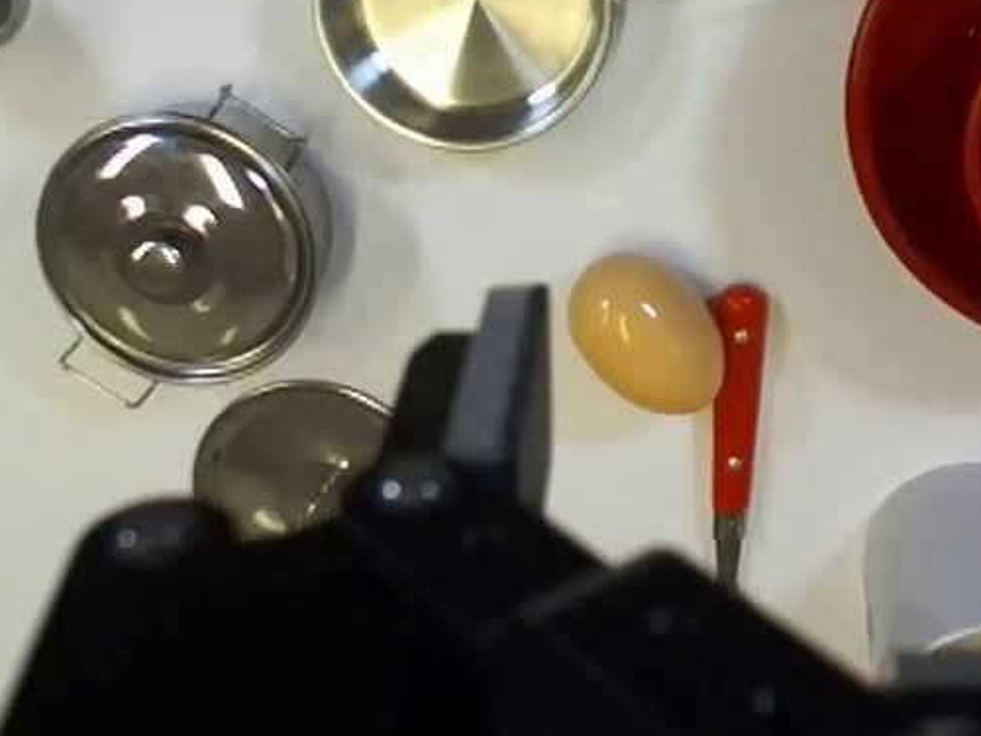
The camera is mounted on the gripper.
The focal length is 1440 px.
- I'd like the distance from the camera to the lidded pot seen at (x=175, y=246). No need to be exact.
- ~0.49 metres
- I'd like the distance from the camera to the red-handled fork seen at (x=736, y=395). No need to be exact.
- ~0.52 metres
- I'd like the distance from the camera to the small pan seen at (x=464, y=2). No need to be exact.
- ~0.48 metres
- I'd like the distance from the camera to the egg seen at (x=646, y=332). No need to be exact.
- ~0.48 metres
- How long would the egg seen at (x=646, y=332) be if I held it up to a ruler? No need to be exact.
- ~0.06 metres
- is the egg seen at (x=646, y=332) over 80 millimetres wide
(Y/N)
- N
